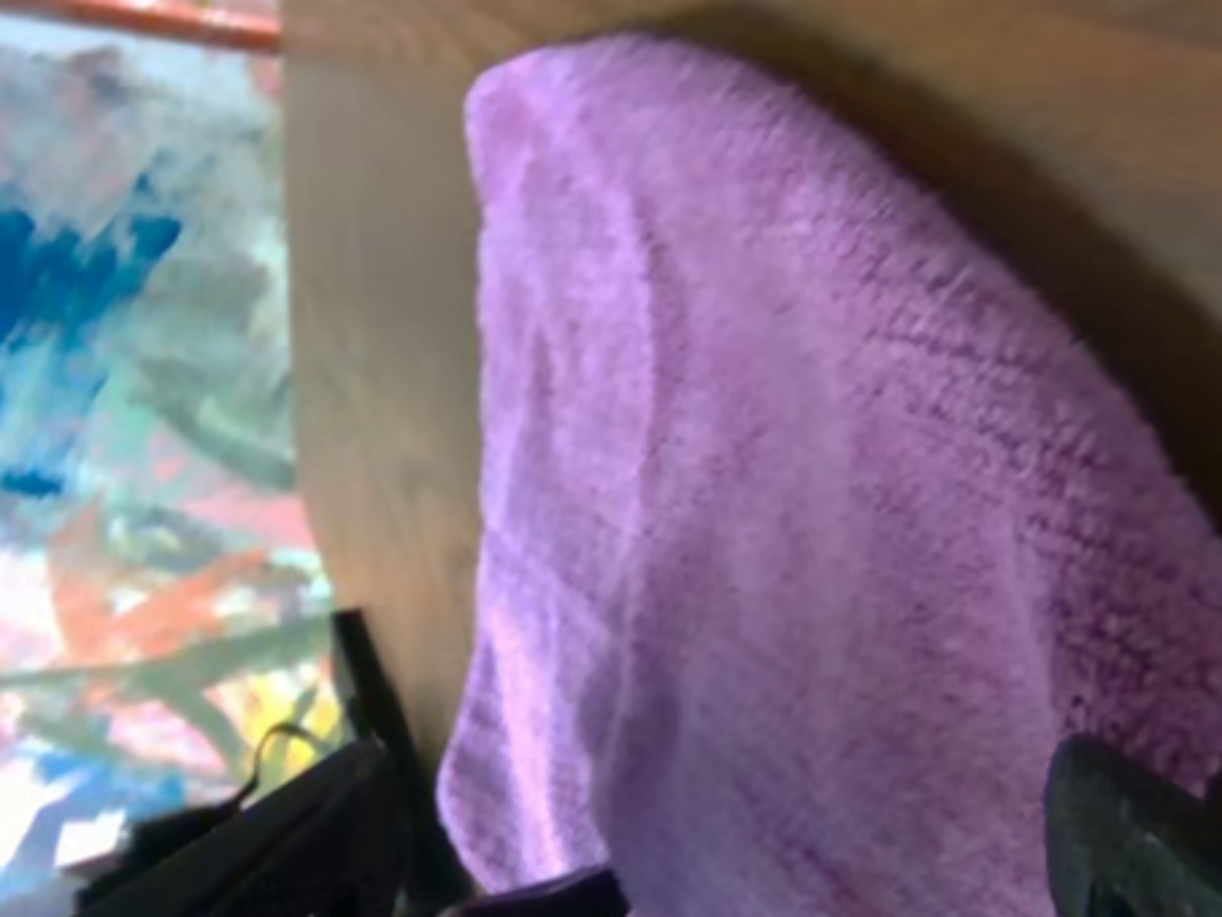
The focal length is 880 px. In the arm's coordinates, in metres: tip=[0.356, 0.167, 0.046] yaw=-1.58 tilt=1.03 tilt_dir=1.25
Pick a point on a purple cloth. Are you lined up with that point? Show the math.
Purple cloth: pixel (855, 558)
Going straight down, the gripper lands at: (1030, 699)
Error right in the image ≈ -0.040 m
Error up in the image ≈ 0.012 m
Image right, in the arm's axes = (cos(yaw), sin(yaw)) = (cos(-1.58), sin(-1.58)) = (-0.009, -1.000)
Image up, in the arm's axes = (-sin(yaw), cos(yaw)) = (1.000, -0.009)
Move = error right × image right + error up × image up = -0.040 × (-0.009, -1.000) + 0.012 × (1.000, -0.009) = (0.012, 0.040) m
New position = tip + move = (0.356, 0.167) + (0.012, 0.040) = (0.368, 0.207) m
Distance to move = √(0.012² + 0.040²) = 0.042 m
Lined up (within 0.02 m)? 0.042 ≥ 0.02, so no
